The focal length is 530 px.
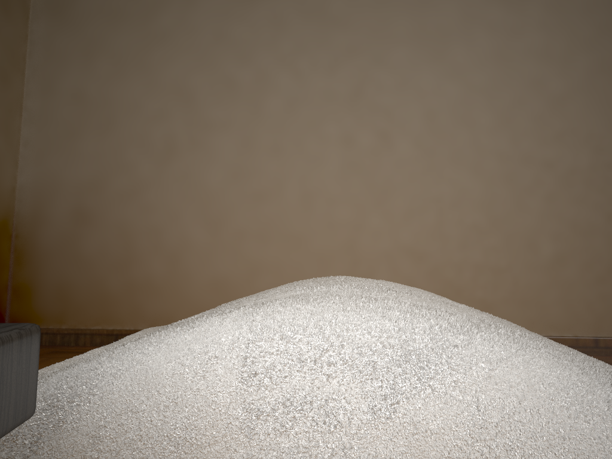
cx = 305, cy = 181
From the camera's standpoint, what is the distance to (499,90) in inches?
123

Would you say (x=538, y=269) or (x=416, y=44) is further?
(x=416, y=44)

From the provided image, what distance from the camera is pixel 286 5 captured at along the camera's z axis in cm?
330

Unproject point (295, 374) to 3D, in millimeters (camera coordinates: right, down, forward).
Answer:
(-7, 130, 358)

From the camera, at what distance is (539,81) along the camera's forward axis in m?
3.10

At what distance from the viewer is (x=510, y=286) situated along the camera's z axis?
2.96 meters

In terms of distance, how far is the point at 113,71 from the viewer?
11.0 ft

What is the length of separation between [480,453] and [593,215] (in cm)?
305

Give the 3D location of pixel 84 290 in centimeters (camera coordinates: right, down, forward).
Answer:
(-133, 65, 317)

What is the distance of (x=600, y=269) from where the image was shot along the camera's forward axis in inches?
116

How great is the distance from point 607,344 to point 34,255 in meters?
3.35

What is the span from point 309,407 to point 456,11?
3.22m

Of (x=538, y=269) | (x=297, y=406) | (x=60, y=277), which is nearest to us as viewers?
(x=297, y=406)

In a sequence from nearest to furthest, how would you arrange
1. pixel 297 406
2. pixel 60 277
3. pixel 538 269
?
pixel 297 406 → pixel 538 269 → pixel 60 277

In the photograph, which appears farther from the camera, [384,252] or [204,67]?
[204,67]

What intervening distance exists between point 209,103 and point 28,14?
1357 millimetres

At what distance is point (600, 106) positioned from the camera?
3053 mm

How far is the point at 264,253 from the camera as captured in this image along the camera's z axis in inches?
122

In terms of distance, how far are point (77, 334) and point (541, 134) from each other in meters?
2.96

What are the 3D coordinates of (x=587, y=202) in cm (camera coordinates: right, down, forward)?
(160, 11, 299)

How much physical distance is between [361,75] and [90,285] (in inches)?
81.3

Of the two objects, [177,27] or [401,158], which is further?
[177,27]

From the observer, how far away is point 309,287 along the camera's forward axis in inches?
23.6
